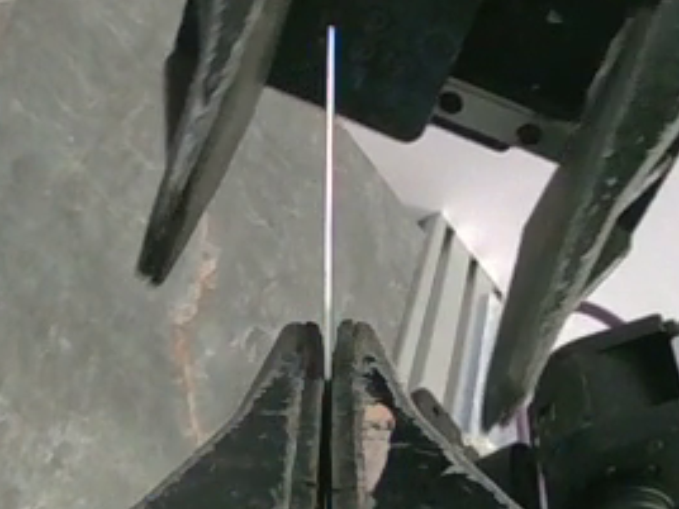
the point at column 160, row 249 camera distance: 19.0 centimeters.
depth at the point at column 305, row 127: 65.3 centimeters.
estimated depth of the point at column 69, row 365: 38.2 centimeters.
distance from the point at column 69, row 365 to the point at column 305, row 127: 30.3 centimeters.
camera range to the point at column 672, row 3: 19.7 centimeters.
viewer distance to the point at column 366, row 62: 24.4 centimeters.
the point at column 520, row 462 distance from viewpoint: 48.0 centimeters.
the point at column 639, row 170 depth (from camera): 19.6 centimeters.
